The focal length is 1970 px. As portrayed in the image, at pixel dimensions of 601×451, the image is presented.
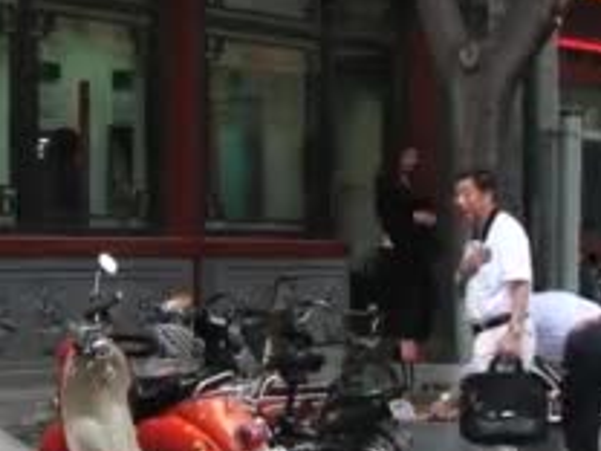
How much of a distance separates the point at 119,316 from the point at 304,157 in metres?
3.23

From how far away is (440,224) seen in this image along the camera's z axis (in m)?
16.9

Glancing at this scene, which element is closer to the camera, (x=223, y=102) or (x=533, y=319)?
(x=533, y=319)

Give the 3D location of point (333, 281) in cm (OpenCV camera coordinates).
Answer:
(27, 47, 1634)

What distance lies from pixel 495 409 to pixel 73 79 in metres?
5.29

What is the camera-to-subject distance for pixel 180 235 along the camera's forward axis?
1474cm

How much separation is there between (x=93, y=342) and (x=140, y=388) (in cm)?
34

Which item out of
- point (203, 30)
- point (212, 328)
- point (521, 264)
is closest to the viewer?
point (521, 264)

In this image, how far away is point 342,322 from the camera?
50.3 feet

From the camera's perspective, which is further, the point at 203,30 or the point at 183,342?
the point at 203,30

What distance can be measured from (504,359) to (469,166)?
201cm

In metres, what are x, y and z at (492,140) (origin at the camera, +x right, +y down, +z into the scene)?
(1.15, -0.51, 11.97)

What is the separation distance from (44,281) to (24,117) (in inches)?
45.7

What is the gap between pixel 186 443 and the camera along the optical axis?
9364 millimetres

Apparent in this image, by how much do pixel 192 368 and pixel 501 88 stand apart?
2920 mm

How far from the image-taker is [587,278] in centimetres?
1896

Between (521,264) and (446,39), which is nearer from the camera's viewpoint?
(521,264)

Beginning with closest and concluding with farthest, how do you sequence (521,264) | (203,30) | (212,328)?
(521,264) < (212,328) < (203,30)

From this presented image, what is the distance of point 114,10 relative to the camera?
1433 cm

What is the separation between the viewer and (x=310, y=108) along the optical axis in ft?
54.2

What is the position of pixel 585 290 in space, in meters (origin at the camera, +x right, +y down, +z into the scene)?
(2.68, 0.62, 18.80)

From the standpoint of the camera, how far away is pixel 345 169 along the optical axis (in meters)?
17.1

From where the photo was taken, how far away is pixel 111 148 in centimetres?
1452
